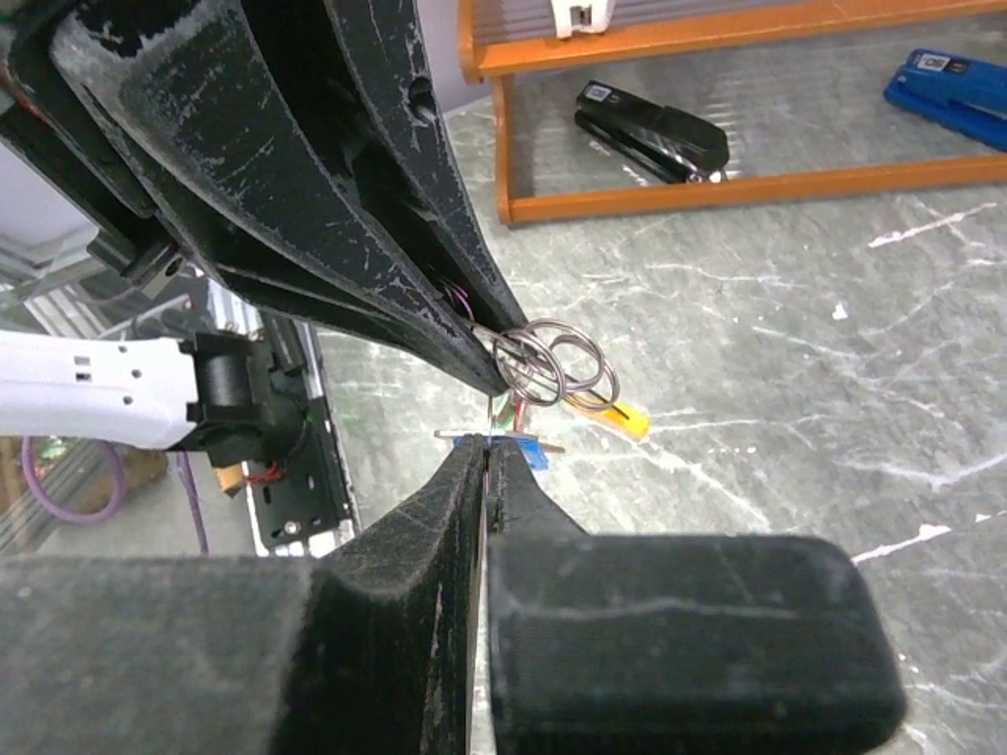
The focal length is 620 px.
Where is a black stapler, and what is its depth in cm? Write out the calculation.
Pixel: (677, 145)
Endpoints: (641, 165), (661, 107)
Apparent size = √((661 − 641)² + (165 − 107)²) = 61 px
Real size ≈ 5.4 cm
Distance from the camera = focal length × real size ÷ apparent size = 620 × 5.4 ÷ 61 = 54.9 cm
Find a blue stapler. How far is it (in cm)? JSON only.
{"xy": [952, 90], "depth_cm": 50.0}
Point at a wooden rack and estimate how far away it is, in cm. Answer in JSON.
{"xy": [494, 62], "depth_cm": 43.1}
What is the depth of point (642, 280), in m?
0.540
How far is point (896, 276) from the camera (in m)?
0.504
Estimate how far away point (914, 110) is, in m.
0.530
